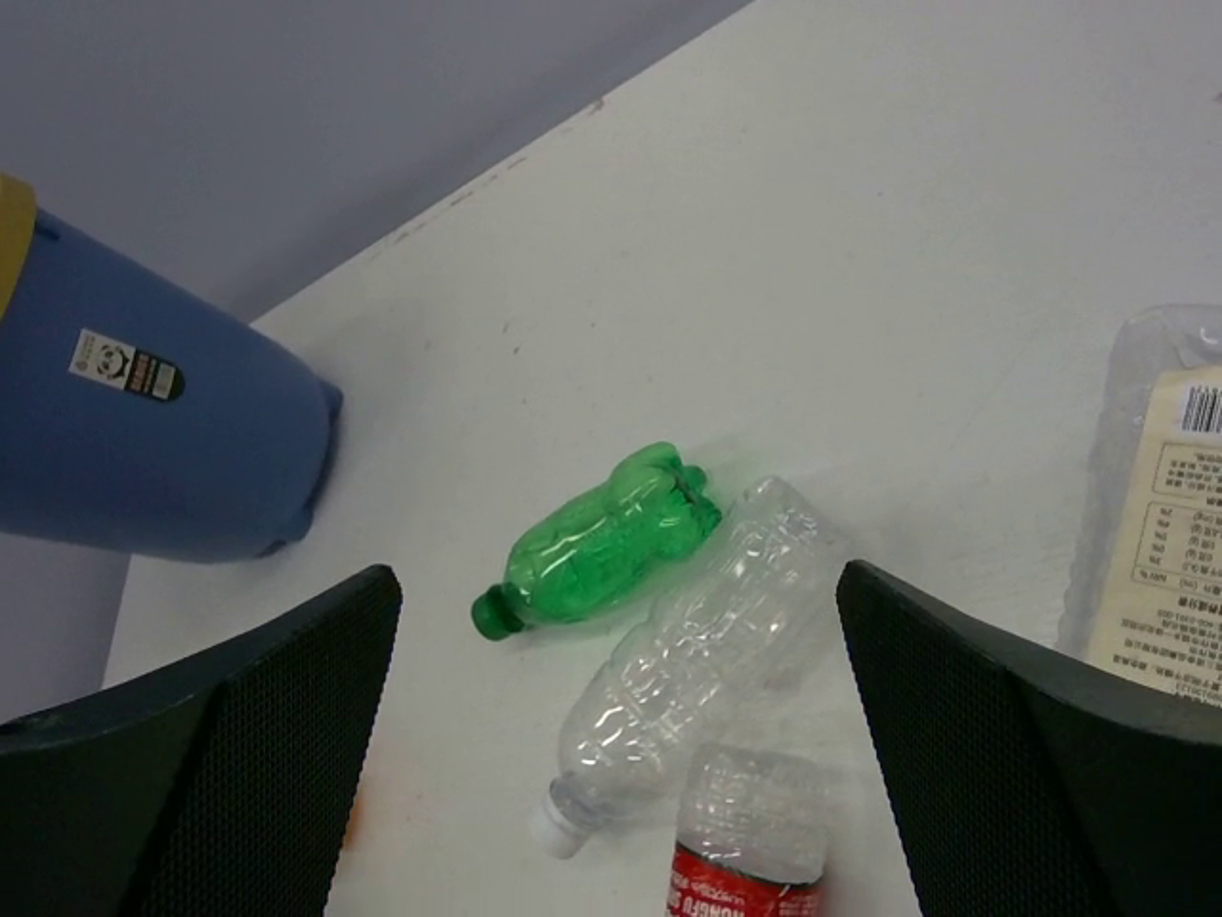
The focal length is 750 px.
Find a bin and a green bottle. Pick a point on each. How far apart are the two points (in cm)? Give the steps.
Bin: pixel (151, 430), depth ≈ 51.1 cm
Green bottle: pixel (598, 545), depth ≈ 39.4 cm
Gap in the image plane ≈ 31.9 cm
Depth gap = 51.1 - 39.4 = 11.7 cm
Distance = √(gap in the image plane² + depth gap²) = √(31.9² + 11.7²) = 34.0 cm
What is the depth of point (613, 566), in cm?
39.7
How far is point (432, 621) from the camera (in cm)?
51.5
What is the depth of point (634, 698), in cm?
34.3
